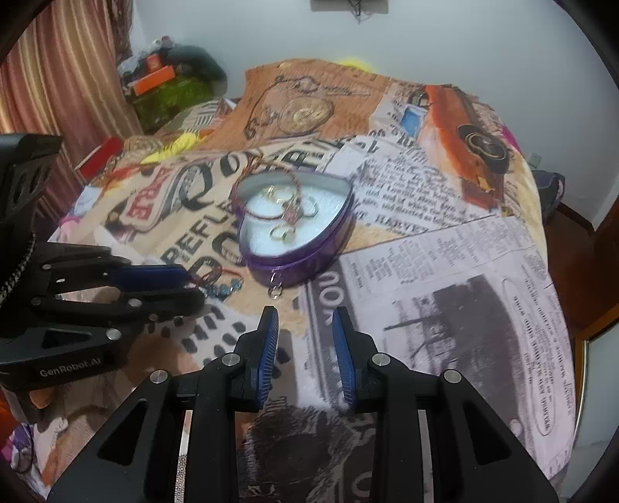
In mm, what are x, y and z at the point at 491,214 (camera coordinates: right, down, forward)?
(196, -43, 186)

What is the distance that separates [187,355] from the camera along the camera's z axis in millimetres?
126

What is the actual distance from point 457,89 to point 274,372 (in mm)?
791

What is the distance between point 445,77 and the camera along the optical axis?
0.818 metres

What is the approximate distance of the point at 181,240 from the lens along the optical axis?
18.9 centimetres

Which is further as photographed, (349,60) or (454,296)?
(349,60)

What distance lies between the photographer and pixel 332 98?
1.519 feet

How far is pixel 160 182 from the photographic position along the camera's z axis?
0.904 feet

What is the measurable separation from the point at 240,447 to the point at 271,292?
10.4 cm

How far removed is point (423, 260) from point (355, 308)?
0.067 m

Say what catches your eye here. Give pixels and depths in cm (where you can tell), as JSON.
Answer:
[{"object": "small silver ring", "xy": [276, 293]}, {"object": "purple heart-shaped tin", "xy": [306, 265], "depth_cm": 15.8}, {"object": "striped curtain", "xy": [58, 77]}, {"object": "blanket", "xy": [445, 271], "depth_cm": 15.6}]

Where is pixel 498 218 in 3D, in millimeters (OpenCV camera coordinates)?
(202, -38, 183)

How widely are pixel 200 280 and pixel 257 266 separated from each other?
51 millimetres

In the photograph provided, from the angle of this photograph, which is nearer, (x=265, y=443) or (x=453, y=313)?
(x=265, y=443)

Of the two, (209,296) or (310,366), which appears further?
(209,296)

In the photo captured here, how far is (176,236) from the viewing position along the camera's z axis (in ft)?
0.639

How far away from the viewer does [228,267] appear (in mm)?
180

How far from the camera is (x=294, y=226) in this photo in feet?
0.569
